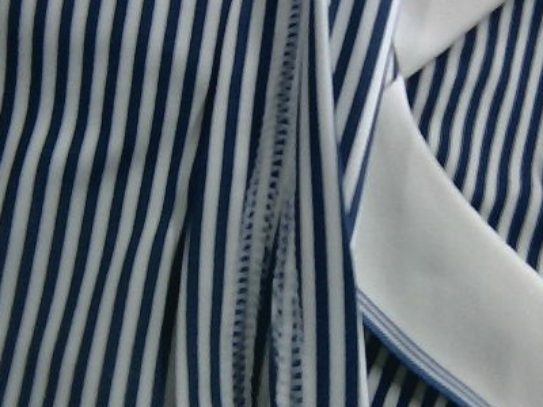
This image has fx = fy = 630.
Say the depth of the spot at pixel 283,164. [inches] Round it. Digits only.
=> 6
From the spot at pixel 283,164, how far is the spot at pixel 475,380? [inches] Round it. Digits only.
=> 3
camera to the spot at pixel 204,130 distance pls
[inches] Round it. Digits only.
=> 6
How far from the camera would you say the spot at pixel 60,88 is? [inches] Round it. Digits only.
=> 6
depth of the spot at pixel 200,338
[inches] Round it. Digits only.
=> 6
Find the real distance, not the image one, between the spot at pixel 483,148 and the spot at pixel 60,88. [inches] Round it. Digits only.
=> 4
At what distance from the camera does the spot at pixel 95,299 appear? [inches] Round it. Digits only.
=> 6
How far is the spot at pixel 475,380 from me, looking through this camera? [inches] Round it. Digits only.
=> 6
